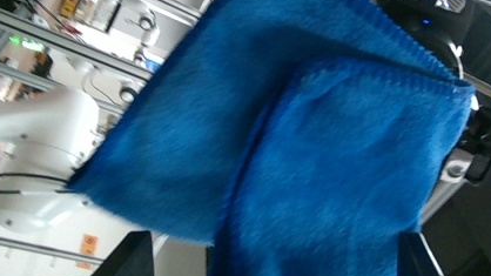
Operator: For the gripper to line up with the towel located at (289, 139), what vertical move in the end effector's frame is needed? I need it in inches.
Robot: Up by 1.9 inches.
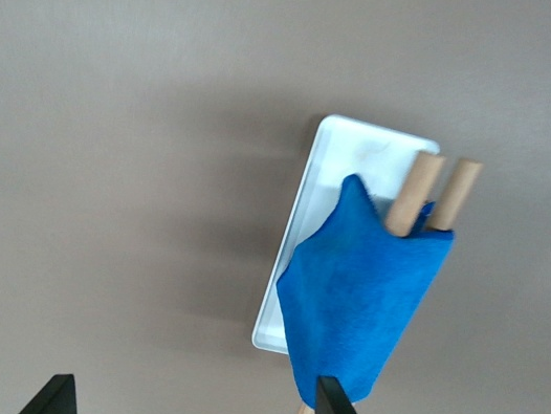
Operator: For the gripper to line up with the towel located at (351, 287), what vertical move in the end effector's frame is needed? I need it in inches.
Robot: Up by 1.0 inches.
